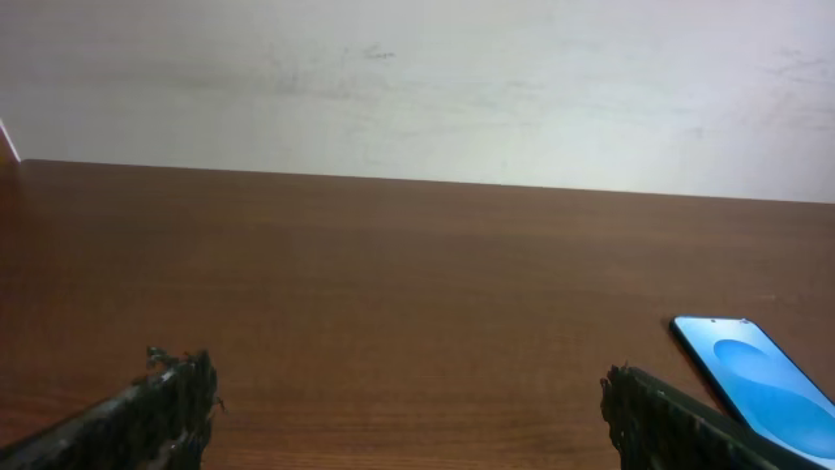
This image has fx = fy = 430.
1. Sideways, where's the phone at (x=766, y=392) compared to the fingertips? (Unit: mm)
Should be 264 millimetres to the right.
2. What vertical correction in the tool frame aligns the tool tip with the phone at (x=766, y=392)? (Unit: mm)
You need 174 millimetres down.
